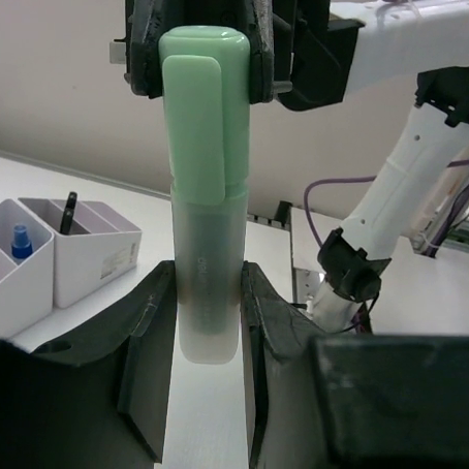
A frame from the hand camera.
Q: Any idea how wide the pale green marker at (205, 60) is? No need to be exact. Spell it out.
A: two centimetres
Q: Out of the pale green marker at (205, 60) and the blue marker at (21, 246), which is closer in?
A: the pale green marker
